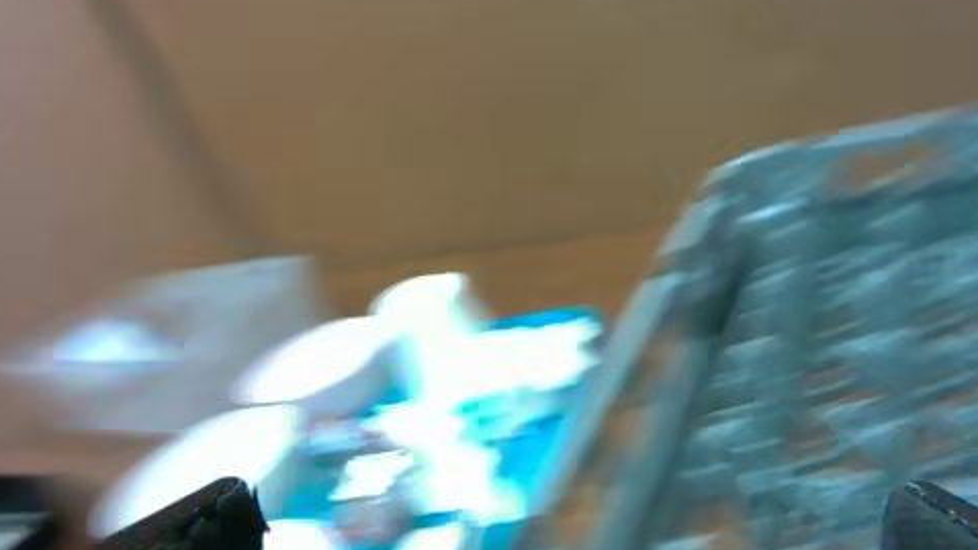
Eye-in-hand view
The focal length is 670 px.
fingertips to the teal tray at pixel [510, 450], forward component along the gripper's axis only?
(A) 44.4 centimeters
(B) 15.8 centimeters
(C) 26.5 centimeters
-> (C) 26.5 centimeters
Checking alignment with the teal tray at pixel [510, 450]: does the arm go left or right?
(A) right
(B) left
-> (B) left
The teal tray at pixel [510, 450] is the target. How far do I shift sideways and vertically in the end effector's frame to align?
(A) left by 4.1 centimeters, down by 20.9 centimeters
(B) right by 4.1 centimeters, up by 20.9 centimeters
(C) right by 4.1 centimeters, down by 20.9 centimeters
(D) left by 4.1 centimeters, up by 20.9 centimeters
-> (A) left by 4.1 centimeters, down by 20.9 centimeters
